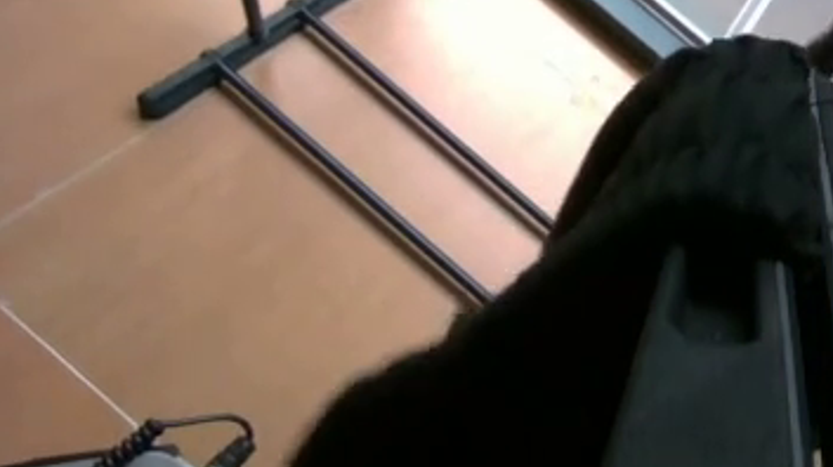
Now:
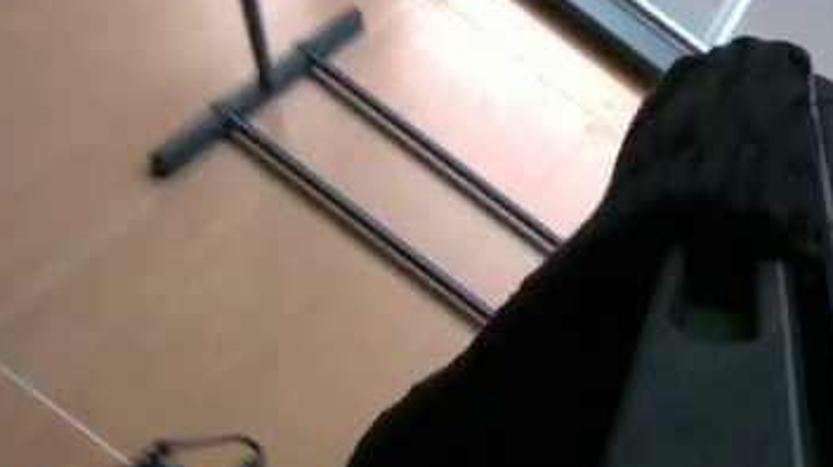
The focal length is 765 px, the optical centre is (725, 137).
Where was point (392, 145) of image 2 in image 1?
[377, 103]
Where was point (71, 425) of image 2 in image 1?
[42, 349]
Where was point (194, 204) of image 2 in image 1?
[179, 147]
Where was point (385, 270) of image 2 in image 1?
[360, 223]
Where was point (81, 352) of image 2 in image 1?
[57, 281]
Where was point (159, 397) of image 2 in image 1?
[128, 329]
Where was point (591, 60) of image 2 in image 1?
[581, 33]
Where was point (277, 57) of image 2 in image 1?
[267, 11]
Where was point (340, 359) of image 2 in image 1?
[308, 306]
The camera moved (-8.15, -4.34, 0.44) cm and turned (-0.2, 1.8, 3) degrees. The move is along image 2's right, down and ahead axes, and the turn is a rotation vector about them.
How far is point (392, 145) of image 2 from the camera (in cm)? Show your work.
Match in image 1: (377, 103)
Lens distortion: small
With the camera's turn undone = (377, 103) rotated by (0.2, -1.8, -3) degrees = (346, 119)
Shift in x = 346 − 392 = -46 px
Pixels from centre = 346 − 725 = -379 px
Depth = (focal length × move right − pixels from centre × move ahead) ÷ shift = (765 × (-8.15) − (-379) × 0.44) ÷ (-46) = (-6234.75 − (-166.76)) ÷ (-46) = -6067.99 ÷ (-46) = 131.9 cm
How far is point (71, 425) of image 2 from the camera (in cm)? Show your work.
Match in image 1: (42, 349)
Lens distortion: too large to triangulate
Depth by eye ≈ 96.4 cm
